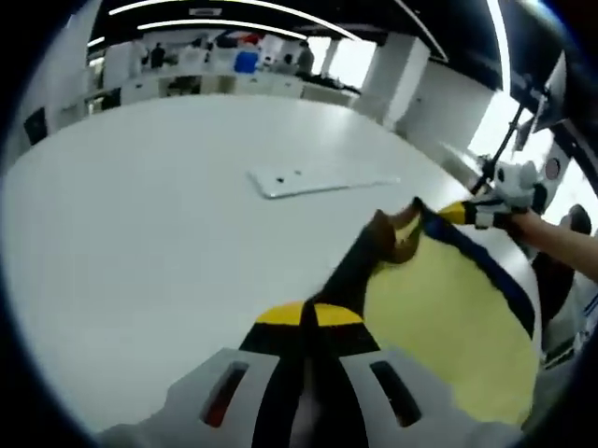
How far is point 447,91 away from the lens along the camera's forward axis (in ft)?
9.362

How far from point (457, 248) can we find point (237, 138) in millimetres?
407

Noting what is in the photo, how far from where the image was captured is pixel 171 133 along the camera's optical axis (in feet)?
0.902

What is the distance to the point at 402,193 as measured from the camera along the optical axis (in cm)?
32.4

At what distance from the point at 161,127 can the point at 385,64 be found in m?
4.538

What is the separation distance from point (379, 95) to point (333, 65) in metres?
2.158

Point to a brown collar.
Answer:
(383, 234)

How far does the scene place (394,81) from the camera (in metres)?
2.996

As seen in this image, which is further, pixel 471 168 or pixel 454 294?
pixel 471 168

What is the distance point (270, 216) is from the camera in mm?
196

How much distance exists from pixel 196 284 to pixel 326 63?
6.257 m

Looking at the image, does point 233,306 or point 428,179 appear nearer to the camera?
point 233,306

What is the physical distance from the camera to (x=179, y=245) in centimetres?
14.1

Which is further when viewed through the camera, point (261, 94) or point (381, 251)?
point (261, 94)

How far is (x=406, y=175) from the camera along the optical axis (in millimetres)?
410

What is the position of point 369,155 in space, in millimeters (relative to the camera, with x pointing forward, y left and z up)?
(418, -142, 145)

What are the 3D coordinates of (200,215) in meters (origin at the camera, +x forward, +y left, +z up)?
(0.170, 0.101, 0.004)

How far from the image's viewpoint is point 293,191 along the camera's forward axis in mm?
234
